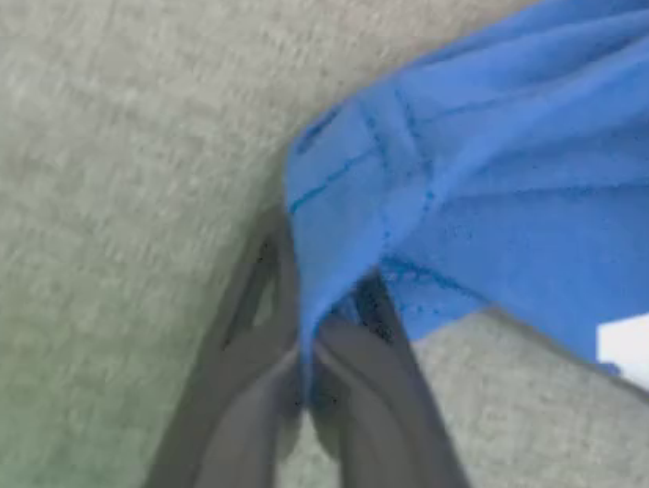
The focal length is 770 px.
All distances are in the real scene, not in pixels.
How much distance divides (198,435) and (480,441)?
0.185 feet

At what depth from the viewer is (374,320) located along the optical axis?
84 millimetres

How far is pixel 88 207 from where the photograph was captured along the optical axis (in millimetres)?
93

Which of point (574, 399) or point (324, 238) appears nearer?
point (324, 238)

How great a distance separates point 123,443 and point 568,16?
84 mm

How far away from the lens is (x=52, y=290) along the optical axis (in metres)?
0.092

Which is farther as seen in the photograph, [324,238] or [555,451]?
[555,451]

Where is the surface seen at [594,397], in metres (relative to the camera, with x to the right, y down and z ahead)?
(0.040, 0.023, 0.120)

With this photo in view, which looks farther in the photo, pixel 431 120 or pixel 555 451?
pixel 555 451

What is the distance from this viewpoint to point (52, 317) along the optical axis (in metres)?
0.092

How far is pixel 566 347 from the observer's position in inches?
4.36

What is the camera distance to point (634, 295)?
0.364 feet

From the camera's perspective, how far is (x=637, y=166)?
10.7cm

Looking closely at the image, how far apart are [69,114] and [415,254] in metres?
0.048

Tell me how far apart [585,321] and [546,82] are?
3.4 cm

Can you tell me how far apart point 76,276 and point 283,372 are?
32 mm

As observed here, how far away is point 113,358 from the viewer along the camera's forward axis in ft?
0.312

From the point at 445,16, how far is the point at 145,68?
44 mm

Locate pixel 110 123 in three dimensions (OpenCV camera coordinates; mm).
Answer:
(-27, -15, 94)

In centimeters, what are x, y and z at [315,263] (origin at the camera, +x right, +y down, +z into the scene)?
(-0.1, 0.2, 8.6)

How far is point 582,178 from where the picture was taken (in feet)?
0.348
